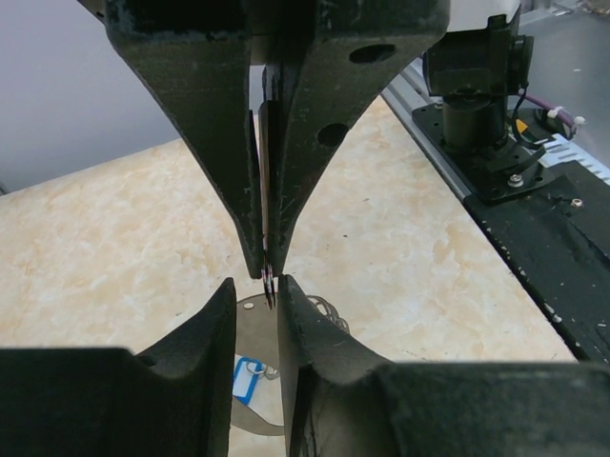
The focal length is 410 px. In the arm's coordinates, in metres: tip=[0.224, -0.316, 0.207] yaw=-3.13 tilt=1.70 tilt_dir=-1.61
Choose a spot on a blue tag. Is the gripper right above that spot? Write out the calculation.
Blue tag: pixel (248, 376)
Where the gripper would land: (258, 281)
Offset right in the image ≈ -0.074 m
Offset up in the image ≈ 0.075 m (measured in the arm's xy plane; from this camera angle, the point appears below the landing spot)
Image right, in the arm's axes = (cos(yaw), sin(yaw)) = (cos(-3.13), sin(-3.13)) = (-1.000, -0.012)
Image up, in the arm's axes = (-sin(yaw), cos(yaw)) = (0.012, -1.000)
Move = offset right × image right + offset up × image up = -0.074 × (-1.000, -0.012) + 0.075 × (0.012, -1.000) = (0.075, -0.074) m
Target = tip + move = (0.224, -0.316) + (0.075, -0.074) = (0.299, -0.390) m
Length of the move = √(0.075² + (-0.074)²) = 0.105 m
Lined up (within 0.02 m)? 0.105 ≥ 0.02, so no
